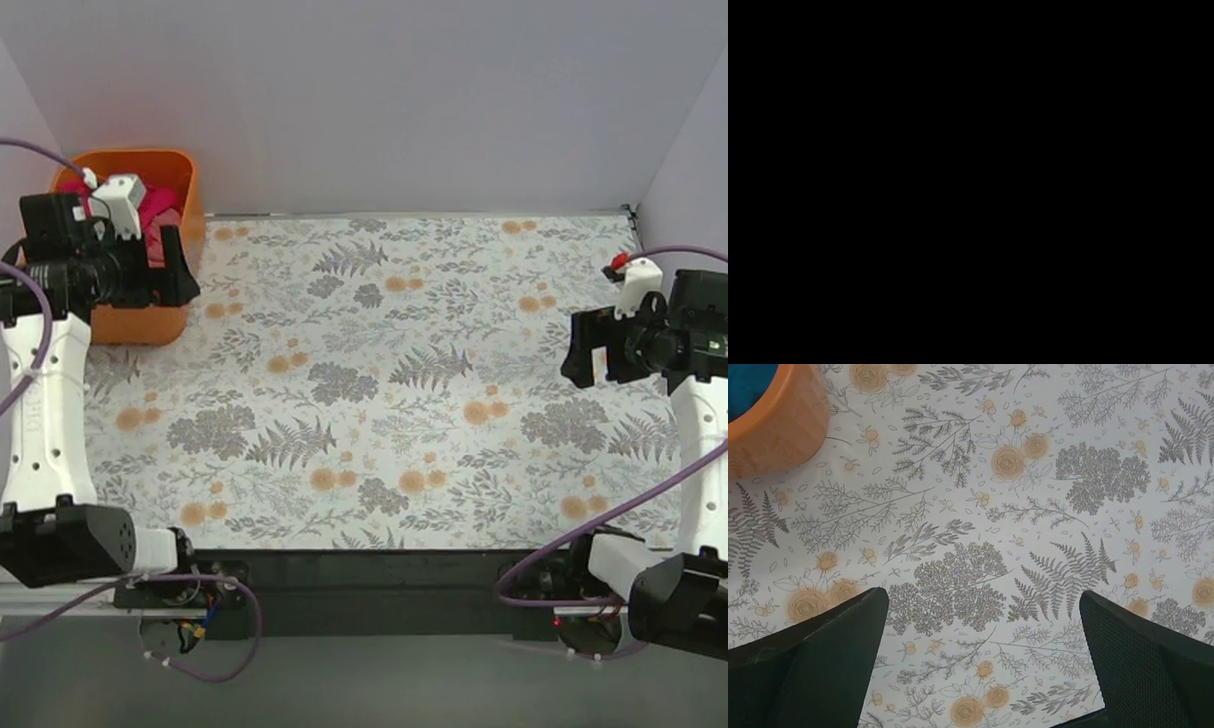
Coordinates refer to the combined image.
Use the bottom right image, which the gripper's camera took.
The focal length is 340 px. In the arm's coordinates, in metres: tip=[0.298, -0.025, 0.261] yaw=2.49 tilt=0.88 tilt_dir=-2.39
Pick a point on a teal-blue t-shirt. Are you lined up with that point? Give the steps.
Teal-blue t-shirt: pixel (746, 382)
Where the gripper would land if lowered vertically: (939, 568)
Gap right in the image ≈ -0.178 m
Gap up in the image ≈ 0.170 m
Image right, in the arm's axes = (cos(yaw), sin(yaw)) = (cos(2.49), sin(2.49)) = (-0.795, 0.606)
Image up, in the arm's axes = (-sin(yaw), cos(yaw)) = (-0.606, -0.795)
Move = gap right × image right + gap up × image up = -0.178 × (-0.795, 0.606) + 0.170 × (-0.606, -0.795) = (0.038, -0.243) m
Target = tip + move = (0.298, -0.025) + (0.038, -0.243) = (0.336, -0.268) m
Length of the move = √(0.038² + (-0.243)²) = 0.246 m
Lined up (within 0.02 m)? 0.246 ≥ 0.02, so no
